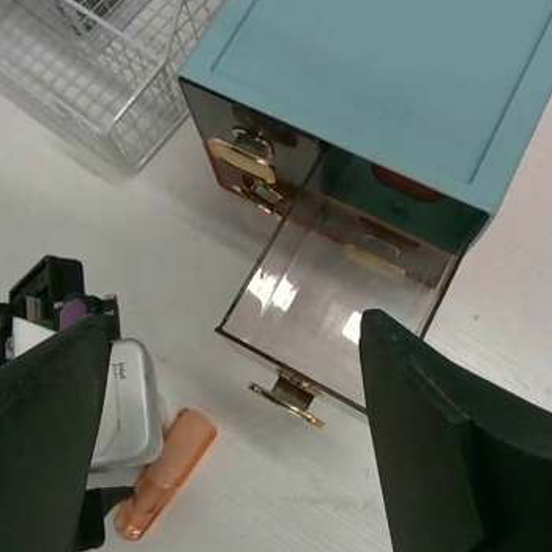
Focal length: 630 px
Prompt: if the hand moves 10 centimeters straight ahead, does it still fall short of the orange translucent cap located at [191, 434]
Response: nope

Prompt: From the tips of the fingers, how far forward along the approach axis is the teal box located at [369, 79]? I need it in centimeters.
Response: 16.7 centimeters

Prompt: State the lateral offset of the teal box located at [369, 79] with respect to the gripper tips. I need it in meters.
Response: right 0.060 meters

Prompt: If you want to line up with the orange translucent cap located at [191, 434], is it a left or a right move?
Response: left

